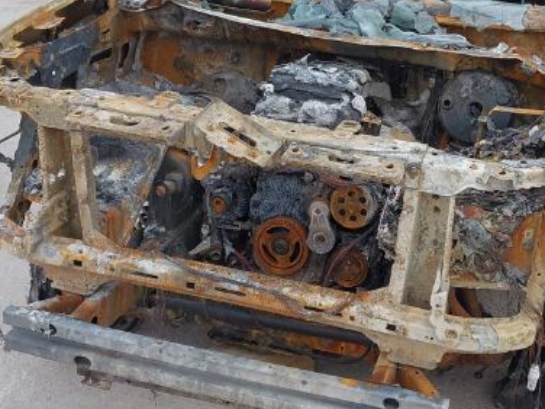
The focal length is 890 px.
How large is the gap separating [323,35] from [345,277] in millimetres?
1074

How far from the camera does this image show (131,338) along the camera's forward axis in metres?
2.77

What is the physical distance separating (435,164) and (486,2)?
1.65 m

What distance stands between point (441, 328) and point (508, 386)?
74cm

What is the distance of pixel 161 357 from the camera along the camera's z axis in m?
2.73

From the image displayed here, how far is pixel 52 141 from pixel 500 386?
1.77 metres

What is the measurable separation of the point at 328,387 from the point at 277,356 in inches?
22.3

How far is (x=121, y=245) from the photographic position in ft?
10.1

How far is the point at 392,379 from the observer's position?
271 cm

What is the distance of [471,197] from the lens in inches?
119

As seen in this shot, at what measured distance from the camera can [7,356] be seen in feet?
11.8

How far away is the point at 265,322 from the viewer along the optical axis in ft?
9.74

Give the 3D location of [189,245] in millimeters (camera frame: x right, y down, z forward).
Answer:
(-309, 153, 3401)

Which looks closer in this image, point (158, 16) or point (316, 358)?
point (316, 358)

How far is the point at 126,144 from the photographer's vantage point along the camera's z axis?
3.45 meters

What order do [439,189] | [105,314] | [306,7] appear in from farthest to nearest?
1. [306,7]
2. [105,314]
3. [439,189]

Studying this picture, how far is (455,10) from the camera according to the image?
376 cm

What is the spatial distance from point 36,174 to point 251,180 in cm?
77

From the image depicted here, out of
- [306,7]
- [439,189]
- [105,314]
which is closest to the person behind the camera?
[439,189]

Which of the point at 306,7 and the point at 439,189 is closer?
the point at 439,189

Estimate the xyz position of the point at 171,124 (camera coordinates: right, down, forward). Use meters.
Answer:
(-0.30, -0.24, 2.69)

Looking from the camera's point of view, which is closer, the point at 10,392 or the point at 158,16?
the point at 10,392

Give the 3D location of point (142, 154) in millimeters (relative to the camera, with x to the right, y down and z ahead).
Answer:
(-482, -189, 3382)
